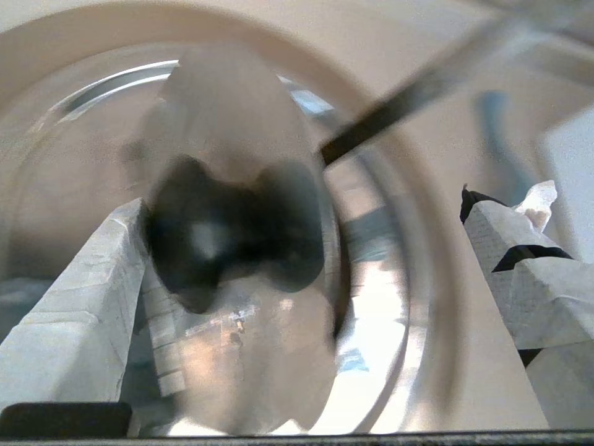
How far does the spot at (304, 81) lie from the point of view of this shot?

26 cm.

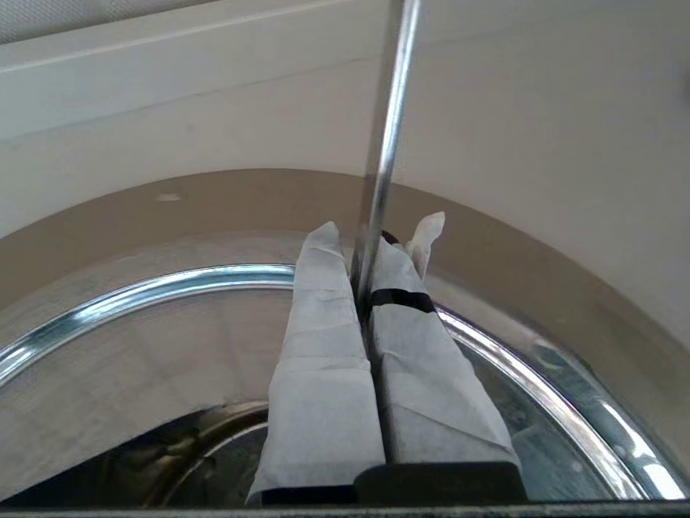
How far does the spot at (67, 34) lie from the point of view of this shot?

18 cm.

